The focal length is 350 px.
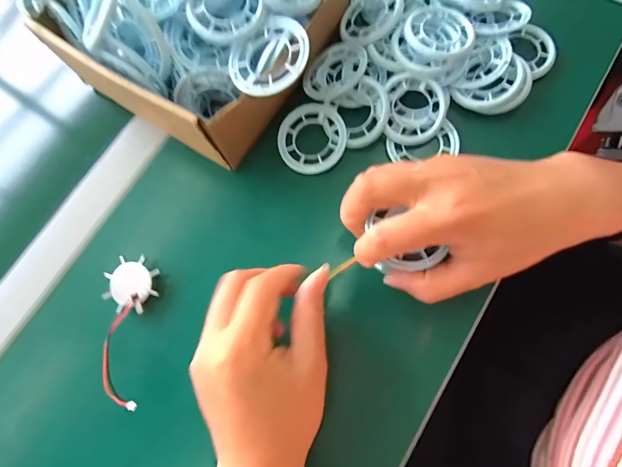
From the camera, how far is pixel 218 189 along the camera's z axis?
29.1 cm

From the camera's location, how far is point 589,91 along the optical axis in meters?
0.294

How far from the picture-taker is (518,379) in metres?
0.342

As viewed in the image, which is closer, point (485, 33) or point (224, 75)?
point (224, 75)

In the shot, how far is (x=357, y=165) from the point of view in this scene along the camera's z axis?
29.5 cm

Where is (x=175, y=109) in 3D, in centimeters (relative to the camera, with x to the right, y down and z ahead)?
(-9.1, -8.3, 23.4)

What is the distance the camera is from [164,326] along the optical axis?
276 millimetres

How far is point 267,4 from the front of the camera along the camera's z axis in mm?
241

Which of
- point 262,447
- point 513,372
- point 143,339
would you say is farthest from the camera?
point 513,372

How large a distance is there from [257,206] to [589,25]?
0.334 meters

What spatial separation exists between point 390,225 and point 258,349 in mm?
100

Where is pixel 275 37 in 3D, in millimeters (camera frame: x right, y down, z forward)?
(-25, -136, 241)

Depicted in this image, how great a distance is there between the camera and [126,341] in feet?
0.893

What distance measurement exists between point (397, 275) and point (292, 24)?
18.4cm

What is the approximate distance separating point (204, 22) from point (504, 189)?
0.746 ft

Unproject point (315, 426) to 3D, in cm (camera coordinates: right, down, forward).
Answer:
(0.3, 11.5, 20.7)

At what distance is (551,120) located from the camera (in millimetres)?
293

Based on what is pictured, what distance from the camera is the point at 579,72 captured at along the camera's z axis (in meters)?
0.298

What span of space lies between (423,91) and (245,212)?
176mm

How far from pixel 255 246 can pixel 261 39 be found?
155 mm

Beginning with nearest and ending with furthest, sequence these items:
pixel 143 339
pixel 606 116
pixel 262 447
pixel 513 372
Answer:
pixel 262 447, pixel 606 116, pixel 143 339, pixel 513 372

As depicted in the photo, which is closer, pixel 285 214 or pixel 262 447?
pixel 262 447

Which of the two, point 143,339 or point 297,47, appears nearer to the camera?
point 297,47
